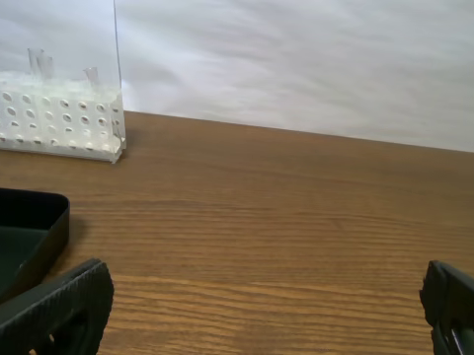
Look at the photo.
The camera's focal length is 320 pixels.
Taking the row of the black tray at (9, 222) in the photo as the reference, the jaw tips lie below it.
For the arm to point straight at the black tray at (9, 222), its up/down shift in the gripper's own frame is 11.6 centimetres down.
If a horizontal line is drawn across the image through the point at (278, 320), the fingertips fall above it.
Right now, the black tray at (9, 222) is 34.1 centimetres from the gripper tips.
